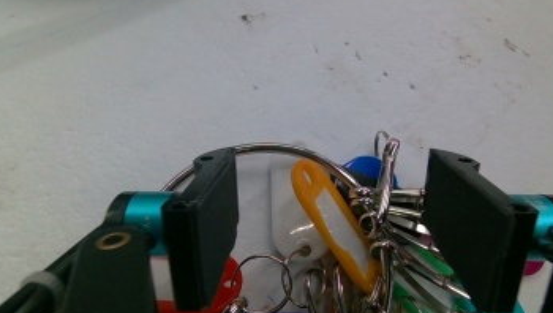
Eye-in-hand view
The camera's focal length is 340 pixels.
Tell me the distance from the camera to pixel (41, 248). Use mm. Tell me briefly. 114 millimetres.
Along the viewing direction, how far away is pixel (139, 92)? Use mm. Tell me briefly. Looks like 146 millimetres.
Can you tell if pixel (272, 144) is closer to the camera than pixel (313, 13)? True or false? true
